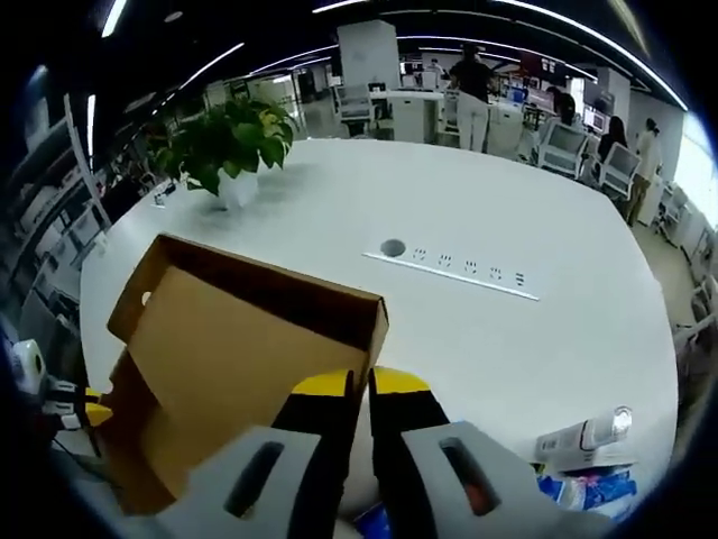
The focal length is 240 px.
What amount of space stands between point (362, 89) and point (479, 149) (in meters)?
1.639

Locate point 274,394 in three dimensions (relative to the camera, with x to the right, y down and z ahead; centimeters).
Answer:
(-5.8, 8.8, 13.6)

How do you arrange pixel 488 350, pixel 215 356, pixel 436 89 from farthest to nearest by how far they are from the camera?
pixel 436 89
pixel 488 350
pixel 215 356

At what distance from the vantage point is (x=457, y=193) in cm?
49.1

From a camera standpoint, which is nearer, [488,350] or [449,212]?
[488,350]

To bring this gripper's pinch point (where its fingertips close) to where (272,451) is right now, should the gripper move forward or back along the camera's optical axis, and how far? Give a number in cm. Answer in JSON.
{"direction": "back", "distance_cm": 7.7}

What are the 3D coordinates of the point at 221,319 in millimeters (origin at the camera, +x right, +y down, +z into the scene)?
(-121, 47, 177)

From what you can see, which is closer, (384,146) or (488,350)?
(488,350)

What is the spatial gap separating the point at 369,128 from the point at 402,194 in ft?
9.666

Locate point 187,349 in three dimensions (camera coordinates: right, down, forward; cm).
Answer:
(-15.8, 7.7, 16.4)

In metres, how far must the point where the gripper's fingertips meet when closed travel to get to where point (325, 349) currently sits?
0.040

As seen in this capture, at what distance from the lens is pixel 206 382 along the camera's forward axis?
145mm

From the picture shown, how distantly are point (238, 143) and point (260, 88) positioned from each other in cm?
592.5

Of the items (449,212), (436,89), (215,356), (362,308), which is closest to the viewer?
(362,308)

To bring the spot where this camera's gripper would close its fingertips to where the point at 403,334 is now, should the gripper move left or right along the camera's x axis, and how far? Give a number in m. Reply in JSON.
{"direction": "right", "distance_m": 0.041}

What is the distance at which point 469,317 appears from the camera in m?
0.279

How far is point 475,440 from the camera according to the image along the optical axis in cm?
4.8

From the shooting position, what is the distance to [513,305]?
10.96 inches

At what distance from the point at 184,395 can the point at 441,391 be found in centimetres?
25.4

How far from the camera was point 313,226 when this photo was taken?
0.453m

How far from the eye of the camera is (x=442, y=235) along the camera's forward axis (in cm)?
39.5

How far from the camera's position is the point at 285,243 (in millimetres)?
428

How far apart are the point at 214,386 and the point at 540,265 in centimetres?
46.6

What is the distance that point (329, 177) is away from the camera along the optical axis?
0.608 m

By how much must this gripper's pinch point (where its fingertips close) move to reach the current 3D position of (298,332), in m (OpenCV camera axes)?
(-0.055, -0.008, 0.031)

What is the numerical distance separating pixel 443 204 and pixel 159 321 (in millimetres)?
520

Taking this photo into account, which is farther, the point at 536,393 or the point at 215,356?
the point at 536,393
